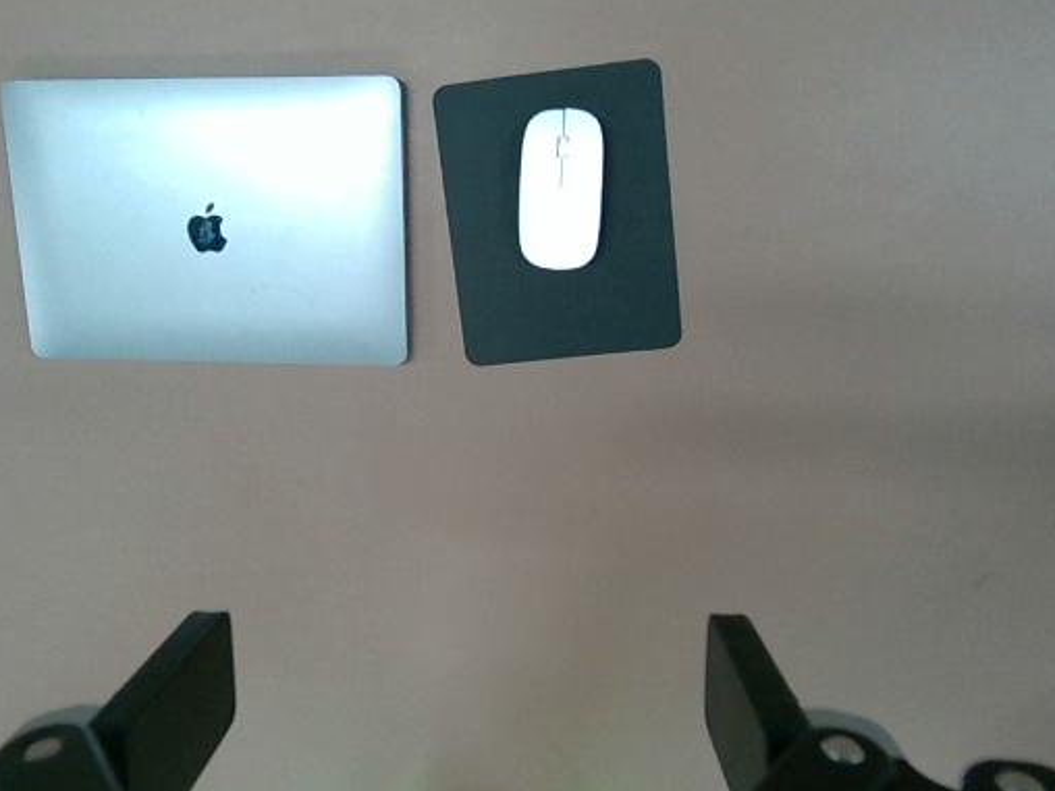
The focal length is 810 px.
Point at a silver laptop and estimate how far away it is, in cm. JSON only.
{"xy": [206, 219], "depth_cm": 60.1}
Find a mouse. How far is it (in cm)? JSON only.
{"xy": [561, 171], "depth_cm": 57.3}
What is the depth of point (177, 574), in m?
0.67
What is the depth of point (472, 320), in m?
0.61
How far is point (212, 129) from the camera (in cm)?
58.8
